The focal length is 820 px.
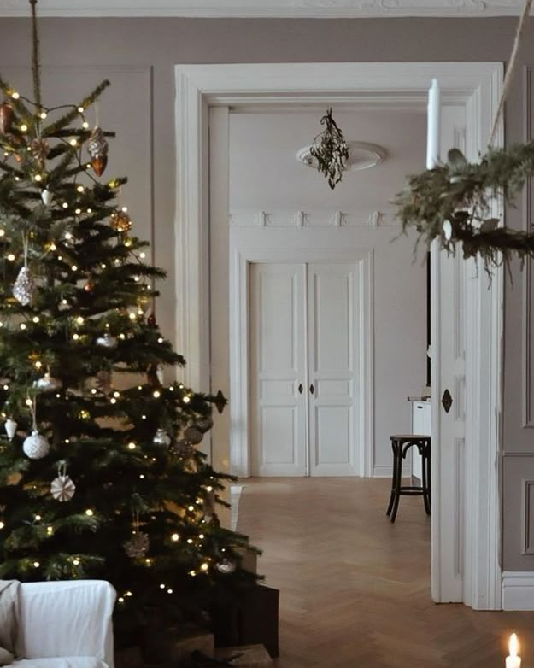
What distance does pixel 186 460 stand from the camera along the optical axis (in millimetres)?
3195

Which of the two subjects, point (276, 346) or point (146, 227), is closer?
point (146, 227)

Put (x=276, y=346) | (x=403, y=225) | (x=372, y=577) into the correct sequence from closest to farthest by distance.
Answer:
1. (x=403, y=225)
2. (x=372, y=577)
3. (x=276, y=346)

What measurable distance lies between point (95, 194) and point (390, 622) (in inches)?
96.5

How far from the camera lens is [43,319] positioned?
2835 millimetres

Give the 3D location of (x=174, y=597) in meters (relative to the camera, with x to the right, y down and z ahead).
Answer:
(-0.34, 0.97, 3.02)

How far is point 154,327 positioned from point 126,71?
1.45 meters

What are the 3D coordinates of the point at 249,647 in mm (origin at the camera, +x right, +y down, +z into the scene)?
(-68, 1239, 3257)

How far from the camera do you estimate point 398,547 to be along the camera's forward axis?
5.53 meters

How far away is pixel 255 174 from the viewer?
719 centimetres

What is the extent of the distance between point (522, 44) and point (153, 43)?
71.0 inches

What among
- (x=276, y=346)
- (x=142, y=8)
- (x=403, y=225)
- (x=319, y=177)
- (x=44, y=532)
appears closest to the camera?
(x=403, y=225)

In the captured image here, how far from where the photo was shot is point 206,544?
3103 mm

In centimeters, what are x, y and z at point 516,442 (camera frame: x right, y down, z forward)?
(123, 53, 408)

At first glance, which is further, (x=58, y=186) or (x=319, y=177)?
(x=319, y=177)

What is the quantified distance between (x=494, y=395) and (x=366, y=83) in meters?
1.65

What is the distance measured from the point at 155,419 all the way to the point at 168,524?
404 mm

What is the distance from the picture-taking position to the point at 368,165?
680 centimetres

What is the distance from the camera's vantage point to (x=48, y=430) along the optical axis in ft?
9.70

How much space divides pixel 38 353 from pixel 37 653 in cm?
96

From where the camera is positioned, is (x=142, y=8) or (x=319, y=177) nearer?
(x=142, y=8)

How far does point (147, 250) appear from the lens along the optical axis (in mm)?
3974

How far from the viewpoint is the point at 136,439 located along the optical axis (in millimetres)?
3078
